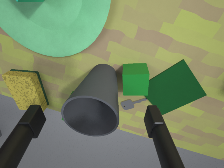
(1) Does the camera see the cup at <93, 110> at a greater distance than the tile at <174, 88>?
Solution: No.
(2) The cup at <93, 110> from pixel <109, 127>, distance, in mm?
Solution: 49 millimeters.
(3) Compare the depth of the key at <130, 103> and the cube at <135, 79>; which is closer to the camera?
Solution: The cube.
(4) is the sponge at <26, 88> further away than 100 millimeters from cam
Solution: Yes.
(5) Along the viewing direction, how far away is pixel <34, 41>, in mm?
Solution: 217 millimeters.
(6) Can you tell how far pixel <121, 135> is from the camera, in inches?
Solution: 61.3 inches.
